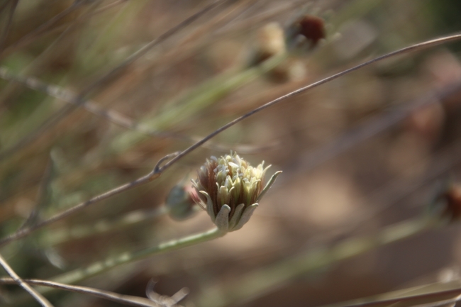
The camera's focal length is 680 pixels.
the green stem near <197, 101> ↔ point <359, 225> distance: 0.10 metres.
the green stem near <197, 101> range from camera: 0.19 metres.
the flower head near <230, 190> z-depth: 0.13 metres.
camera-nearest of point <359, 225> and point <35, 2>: Point <35, 2>.
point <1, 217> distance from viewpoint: 0.20 metres.
